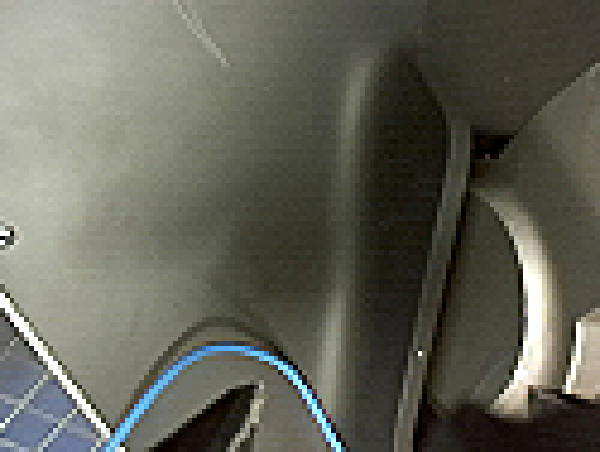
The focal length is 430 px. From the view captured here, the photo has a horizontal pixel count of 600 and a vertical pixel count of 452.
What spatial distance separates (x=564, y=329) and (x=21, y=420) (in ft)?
1.903

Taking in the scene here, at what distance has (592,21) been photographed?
264 millimetres

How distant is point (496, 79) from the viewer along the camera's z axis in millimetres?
251

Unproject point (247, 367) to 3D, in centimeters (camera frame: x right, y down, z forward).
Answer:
(-2.5, 6.7, 20.3)

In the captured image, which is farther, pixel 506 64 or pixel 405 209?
pixel 506 64

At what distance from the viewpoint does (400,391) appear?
0.195 meters

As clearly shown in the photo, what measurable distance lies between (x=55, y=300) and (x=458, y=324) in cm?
16.9

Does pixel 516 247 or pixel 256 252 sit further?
pixel 256 252

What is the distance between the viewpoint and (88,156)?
0.176 metres

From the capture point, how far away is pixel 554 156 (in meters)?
0.151

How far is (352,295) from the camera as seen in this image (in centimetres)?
20.6

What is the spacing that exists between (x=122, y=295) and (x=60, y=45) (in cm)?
10.1

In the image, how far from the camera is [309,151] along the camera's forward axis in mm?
198

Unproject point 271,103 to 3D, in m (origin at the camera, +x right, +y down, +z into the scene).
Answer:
(-0.012, -0.054, 0.192)

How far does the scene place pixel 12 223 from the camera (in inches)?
6.73

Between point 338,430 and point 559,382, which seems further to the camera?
point 338,430

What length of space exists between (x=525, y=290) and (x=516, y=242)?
1.8 centimetres
